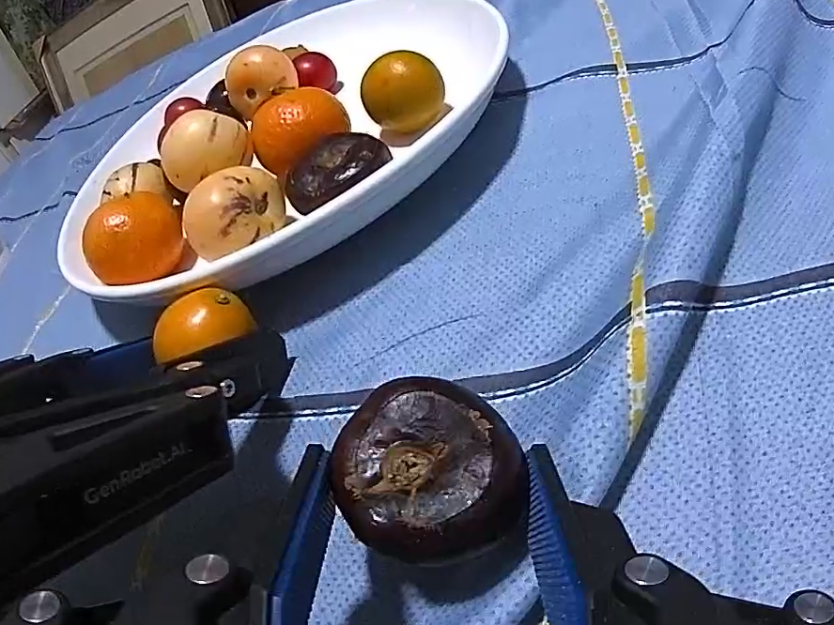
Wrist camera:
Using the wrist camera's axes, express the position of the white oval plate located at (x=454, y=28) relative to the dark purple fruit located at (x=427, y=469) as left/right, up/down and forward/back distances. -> Right by 1.4 cm, up by 18.5 cm, forward by 17.8 cm.
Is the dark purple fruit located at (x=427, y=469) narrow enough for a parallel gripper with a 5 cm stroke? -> Yes.
